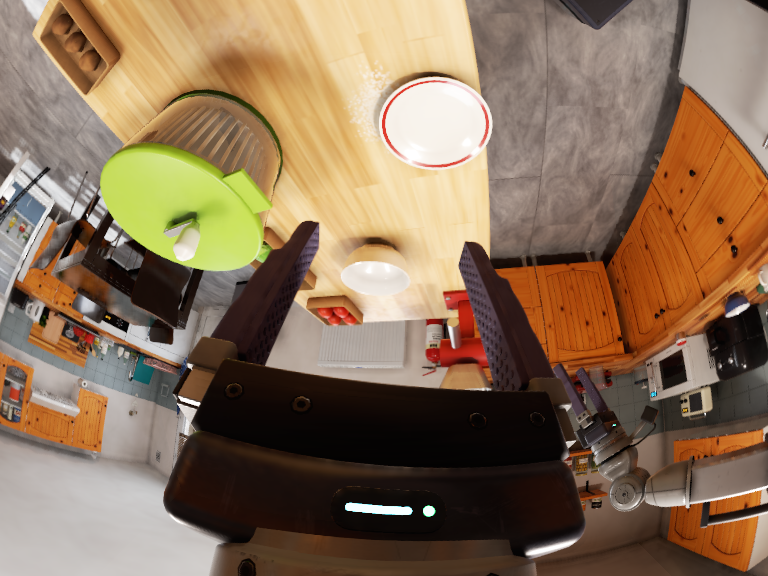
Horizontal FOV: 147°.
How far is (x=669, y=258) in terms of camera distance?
1.02 metres

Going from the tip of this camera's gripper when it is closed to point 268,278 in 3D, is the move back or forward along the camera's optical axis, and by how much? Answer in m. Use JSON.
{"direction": "back", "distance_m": 0.059}

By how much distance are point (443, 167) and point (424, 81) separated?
13.2cm

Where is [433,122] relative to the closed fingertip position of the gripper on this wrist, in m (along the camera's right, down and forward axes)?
(0.058, -0.183, 0.168)

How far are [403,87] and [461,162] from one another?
0.13 meters

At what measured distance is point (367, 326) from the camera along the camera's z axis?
266.5cm

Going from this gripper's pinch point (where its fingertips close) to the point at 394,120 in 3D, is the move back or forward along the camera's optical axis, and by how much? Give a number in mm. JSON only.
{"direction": "forward", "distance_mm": 165}

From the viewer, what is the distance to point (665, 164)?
90.1cm

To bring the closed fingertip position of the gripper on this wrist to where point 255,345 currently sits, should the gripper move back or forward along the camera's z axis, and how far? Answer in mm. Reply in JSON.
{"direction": "back", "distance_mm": 81}

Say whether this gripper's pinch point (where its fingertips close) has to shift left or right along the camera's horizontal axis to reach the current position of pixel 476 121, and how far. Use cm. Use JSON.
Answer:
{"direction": "right", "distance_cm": 11.0}

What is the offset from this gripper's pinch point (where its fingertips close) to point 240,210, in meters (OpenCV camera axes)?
(-0.163, -0.061, 0.131)

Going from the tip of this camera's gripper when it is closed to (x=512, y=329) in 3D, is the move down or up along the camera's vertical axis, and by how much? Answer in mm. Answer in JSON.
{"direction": "down", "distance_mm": 40}

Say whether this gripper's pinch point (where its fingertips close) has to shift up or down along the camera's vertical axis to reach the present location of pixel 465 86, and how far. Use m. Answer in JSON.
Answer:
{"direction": "up", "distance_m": 0.198}

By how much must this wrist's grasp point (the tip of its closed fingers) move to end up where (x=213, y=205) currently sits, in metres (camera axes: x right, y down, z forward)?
(-0.195, -0.067, 0.123)

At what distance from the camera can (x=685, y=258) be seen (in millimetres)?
875

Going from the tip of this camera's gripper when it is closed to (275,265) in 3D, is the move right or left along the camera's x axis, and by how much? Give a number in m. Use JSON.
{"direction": "left", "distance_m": 0.048}

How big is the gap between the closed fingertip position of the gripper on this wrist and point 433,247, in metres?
0.44

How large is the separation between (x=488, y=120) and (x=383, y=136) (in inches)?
5.23

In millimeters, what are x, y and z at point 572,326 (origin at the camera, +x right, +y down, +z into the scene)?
(1213, 248, 1653)

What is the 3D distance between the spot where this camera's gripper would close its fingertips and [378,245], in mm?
394
